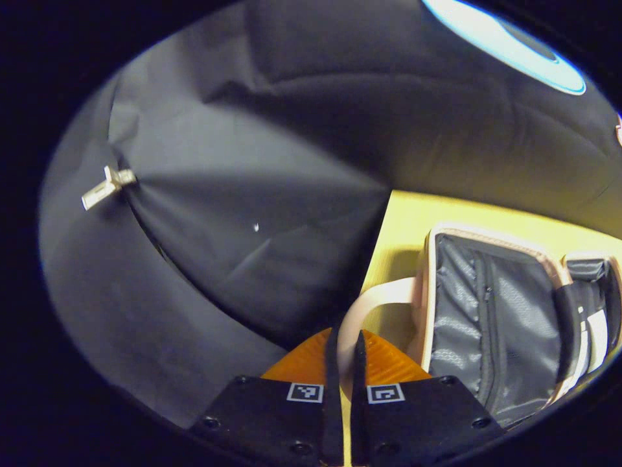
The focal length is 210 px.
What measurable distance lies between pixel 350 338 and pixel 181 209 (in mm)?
346

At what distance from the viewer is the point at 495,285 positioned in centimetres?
16.1

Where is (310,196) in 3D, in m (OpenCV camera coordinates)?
(-0.002, -0.080, 0.402)

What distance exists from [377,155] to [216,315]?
0.46m

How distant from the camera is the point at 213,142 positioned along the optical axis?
0.925 ft

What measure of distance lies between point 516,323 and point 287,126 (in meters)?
0.43

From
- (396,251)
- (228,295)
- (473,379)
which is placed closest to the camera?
(473,379)

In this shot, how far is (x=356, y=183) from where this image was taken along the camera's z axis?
38.5cm

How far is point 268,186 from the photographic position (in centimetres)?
36.6

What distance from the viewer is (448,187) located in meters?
0.32

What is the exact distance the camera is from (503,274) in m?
0.17

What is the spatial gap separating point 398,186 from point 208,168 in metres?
0.35

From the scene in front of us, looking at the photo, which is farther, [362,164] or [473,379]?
[362,164]

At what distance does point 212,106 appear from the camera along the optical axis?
0.792 ft

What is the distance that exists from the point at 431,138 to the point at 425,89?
0.303 ft

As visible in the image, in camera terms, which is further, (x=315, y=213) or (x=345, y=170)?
(x=315, y=213)

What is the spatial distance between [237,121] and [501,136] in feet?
1.27

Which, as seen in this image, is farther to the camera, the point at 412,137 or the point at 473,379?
the point at 412,137

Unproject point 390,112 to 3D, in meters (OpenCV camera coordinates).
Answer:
(0.093, -0.182, 0.217)

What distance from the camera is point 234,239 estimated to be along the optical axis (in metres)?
0.41

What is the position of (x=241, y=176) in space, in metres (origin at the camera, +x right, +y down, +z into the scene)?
(-0.123, -0.109, 0.335)

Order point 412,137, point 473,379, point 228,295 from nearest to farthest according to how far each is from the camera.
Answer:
point 473,379 < point 412,137 < point 228,295

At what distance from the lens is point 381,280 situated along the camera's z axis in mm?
276
